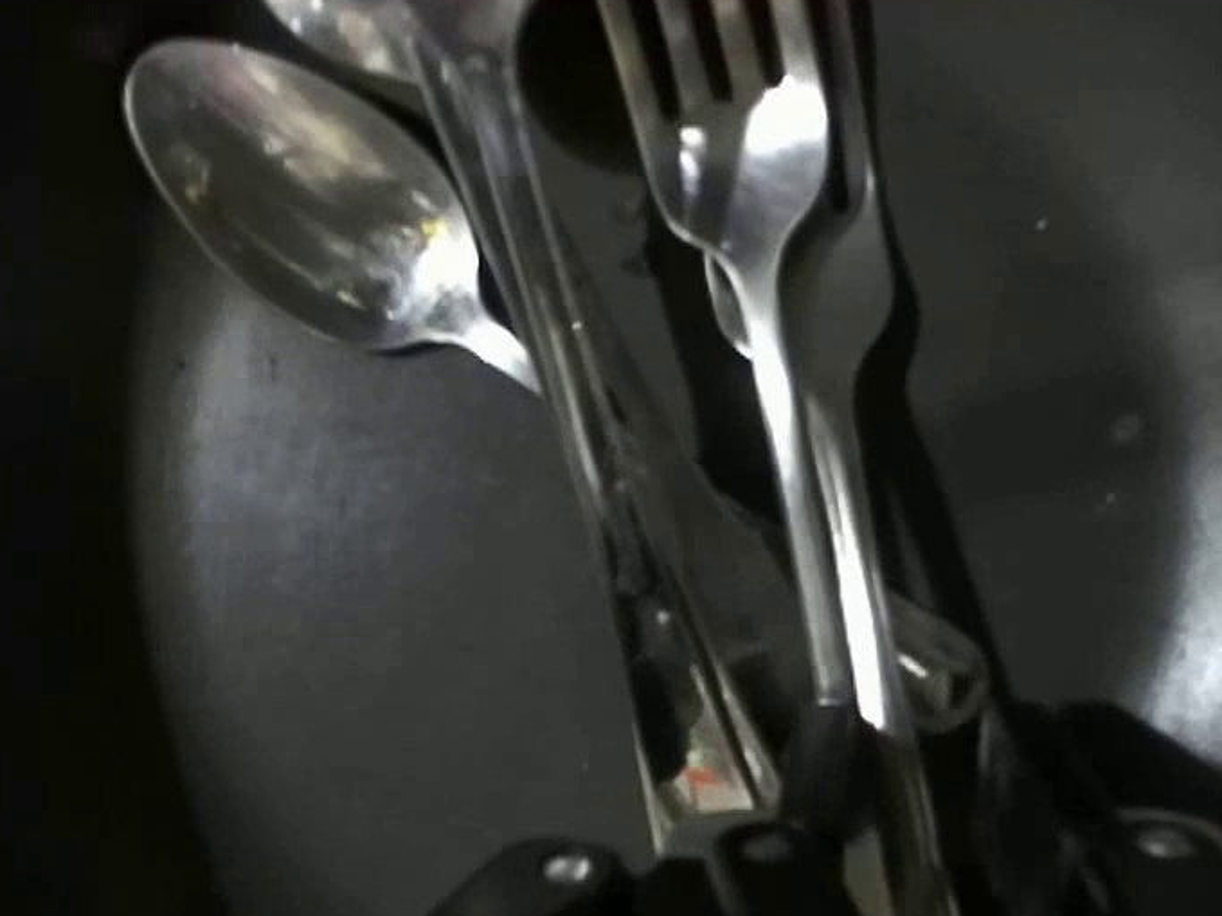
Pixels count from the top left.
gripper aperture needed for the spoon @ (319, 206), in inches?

1.1 inches

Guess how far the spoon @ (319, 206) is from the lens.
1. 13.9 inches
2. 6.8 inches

2

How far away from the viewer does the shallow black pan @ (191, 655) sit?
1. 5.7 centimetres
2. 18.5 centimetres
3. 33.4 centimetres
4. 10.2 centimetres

2

